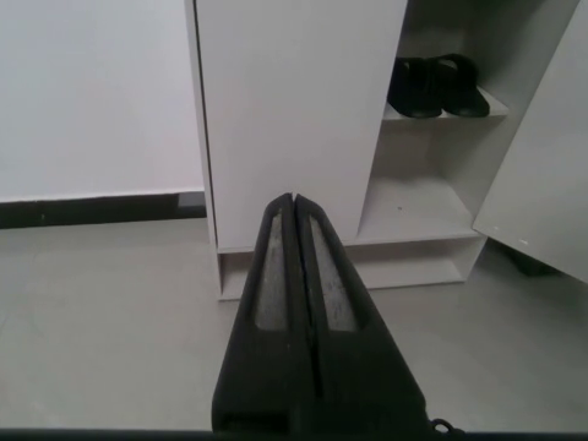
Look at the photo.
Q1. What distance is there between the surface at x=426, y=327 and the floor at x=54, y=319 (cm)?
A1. 60.1

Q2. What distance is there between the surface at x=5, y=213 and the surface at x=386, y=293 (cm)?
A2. 72.3

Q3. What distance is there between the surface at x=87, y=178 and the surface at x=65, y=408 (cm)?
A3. 39.4

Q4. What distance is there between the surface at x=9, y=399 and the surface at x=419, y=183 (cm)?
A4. 72.8

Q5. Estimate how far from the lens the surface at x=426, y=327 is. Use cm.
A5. 66.4

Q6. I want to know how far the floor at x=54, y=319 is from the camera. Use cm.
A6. 61.6

